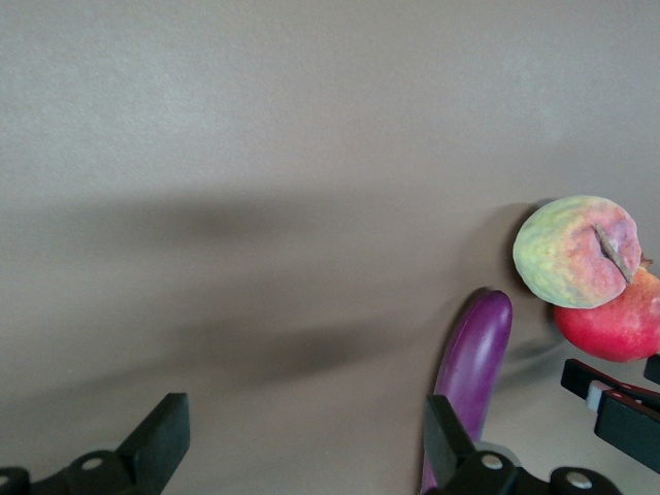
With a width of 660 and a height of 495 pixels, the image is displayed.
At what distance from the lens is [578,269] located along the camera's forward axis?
10.47 inches

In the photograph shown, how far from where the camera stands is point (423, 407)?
30.9 centimetres

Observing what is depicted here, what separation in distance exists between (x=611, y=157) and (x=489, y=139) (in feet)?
0.413

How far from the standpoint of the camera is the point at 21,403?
212 mm

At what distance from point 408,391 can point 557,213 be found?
16.7cm

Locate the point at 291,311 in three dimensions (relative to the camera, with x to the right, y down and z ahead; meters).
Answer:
(-0.027, 0.038, 0.256)

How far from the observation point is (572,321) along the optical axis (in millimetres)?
301

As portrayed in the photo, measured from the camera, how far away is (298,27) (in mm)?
223

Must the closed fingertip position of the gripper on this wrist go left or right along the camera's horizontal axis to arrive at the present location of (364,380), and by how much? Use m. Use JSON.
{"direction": "right", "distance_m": 0.033}

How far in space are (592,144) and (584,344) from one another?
0.158 meters

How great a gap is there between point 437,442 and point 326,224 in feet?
0.497

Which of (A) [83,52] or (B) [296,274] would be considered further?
(B) [296,274]

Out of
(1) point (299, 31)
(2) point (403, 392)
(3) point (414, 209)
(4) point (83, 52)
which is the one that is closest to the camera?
(4) point (83, 52)

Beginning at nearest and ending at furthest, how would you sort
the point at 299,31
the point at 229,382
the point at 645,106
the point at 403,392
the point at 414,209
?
1. the point at 299,31
2. the point at 229,382
3. the point at 414,209
4. the point at 403,392
5. the point at 645,106

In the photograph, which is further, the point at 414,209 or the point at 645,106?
the point at 645,106

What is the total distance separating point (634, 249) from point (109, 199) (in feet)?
1.094

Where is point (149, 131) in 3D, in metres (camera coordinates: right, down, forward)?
(-0.096, -0.063, 0.208)

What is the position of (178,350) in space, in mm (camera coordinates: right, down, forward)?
(-91, 58, 235)

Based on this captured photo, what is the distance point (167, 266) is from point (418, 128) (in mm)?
177

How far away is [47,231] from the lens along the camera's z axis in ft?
0.658

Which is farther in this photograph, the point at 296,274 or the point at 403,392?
the point at 403,392

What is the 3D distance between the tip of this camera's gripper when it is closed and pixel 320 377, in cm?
11.1

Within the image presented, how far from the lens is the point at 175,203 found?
21.9 centimetres

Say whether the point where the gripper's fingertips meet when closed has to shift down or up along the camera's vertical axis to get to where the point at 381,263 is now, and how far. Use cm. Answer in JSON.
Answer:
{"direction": "up", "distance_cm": 5.4}

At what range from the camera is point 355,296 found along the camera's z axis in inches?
10.61

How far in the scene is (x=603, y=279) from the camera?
266mm

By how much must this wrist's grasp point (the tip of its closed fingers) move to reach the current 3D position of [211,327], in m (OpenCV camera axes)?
(-0.063, -0.017, 0.075)
